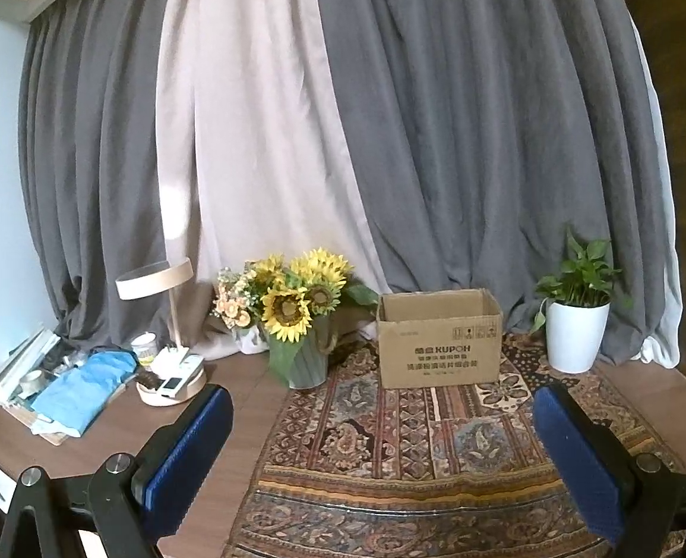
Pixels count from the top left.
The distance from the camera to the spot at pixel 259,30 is 64.4 cm.
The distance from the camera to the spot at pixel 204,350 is 90.2 cm.
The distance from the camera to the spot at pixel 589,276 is 55.2 cm.
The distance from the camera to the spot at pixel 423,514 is 38.6 cm.
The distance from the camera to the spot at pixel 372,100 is 66.7 cm.
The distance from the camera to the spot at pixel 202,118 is 71.3 cm.
